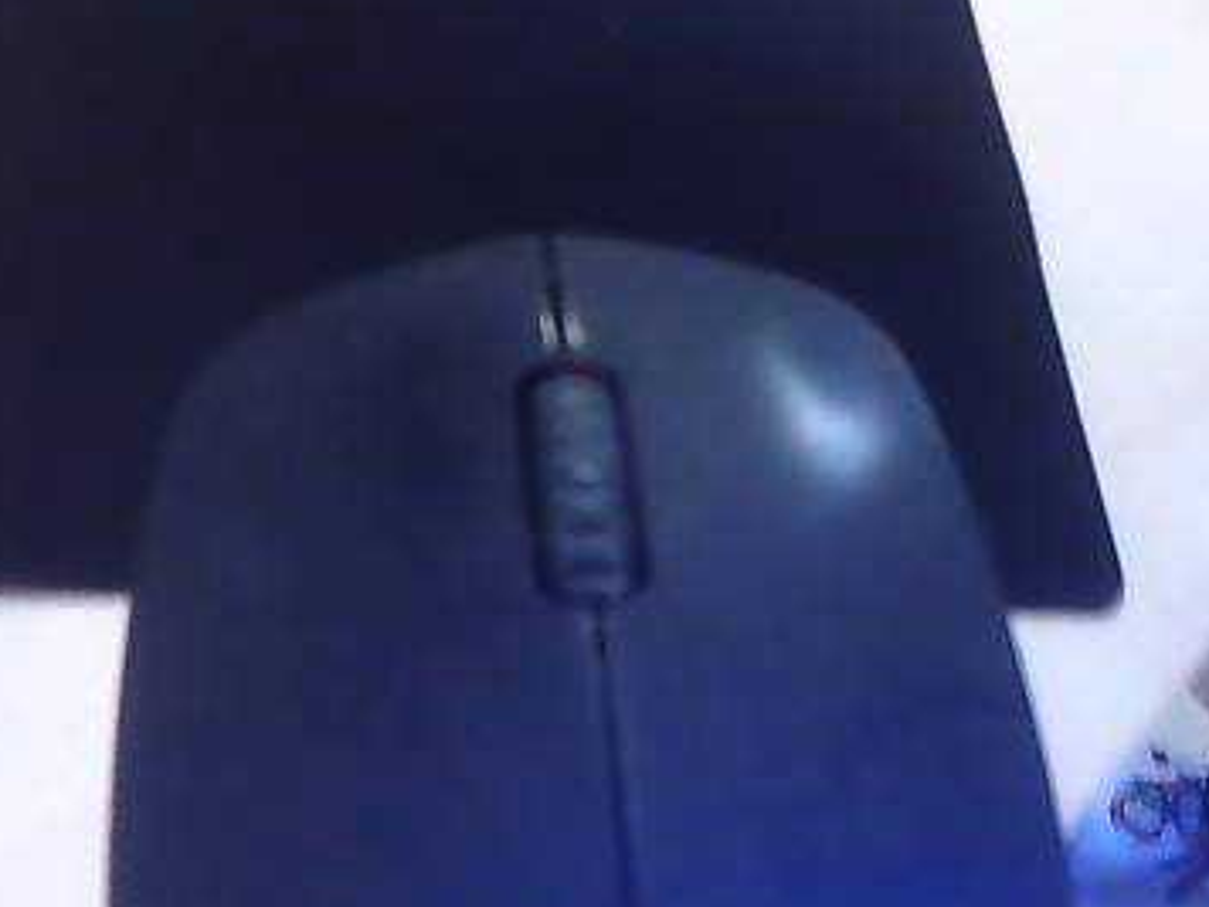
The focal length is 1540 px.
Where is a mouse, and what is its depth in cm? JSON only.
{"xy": [589, 878], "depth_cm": 8.7}
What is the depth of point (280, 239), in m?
0.269
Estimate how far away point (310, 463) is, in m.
0.102
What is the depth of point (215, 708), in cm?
9.5
